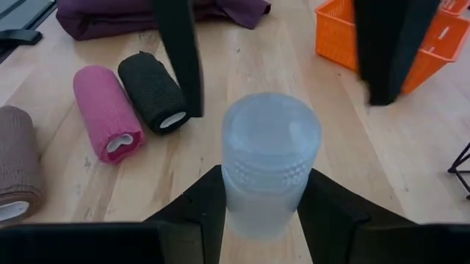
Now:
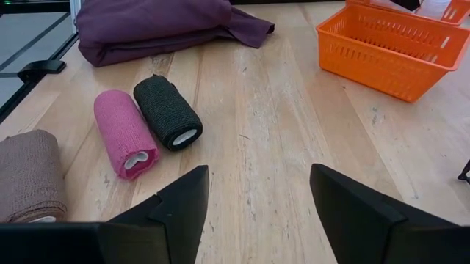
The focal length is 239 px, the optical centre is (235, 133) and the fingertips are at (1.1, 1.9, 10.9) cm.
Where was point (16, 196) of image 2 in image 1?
out of view
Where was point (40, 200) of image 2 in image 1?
[11, 184]
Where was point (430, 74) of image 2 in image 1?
[428, 64]
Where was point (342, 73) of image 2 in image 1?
[338, 59]
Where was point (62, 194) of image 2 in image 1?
[37, 178]
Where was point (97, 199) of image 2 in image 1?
[76, 184]
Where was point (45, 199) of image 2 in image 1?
[16, 183]
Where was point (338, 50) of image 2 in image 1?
[337, 34]
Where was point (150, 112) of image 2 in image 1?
[136, 92]
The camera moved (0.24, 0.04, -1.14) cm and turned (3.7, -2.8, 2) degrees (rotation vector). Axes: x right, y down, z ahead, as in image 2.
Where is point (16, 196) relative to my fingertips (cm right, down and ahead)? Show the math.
In image 1: out of view, so can't triangulate
Depth ≈ 17.5 cm
Right of the camera ≈ -16.2 cm
Down from the camera ≈ 4.6 cm
Offset = (right, down, depth) − fingertips = (-16.2, 4.6, 17.5) − (1.1, 1.9, 10.9) = (-17.3, 2.7, 6.6) cm
If I closed now, would that point be between the fingertips? no
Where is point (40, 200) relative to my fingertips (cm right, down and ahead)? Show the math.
In image 1: (11, 184)
Lens distortion: small
Without the rotation = (11, 184) rotated by (-3.7, 2.8, -2) degrees = (31, 205)
Disparity in x = 31 − 40 = -9 px, too small to triangulate
Depth ≈ 17.5 cm
Right of the camera ≈ -14.5 cm
Down from the camera ≈ 4.9 cm
Offset = (right, down, depth) − fingertips = (-14.5, 4.9, 17.5) − (1.1, 1.9, 10.9) = (-15.6, 3.0, 6.6) cm
If I closed now, would that point be between the fingertips? no
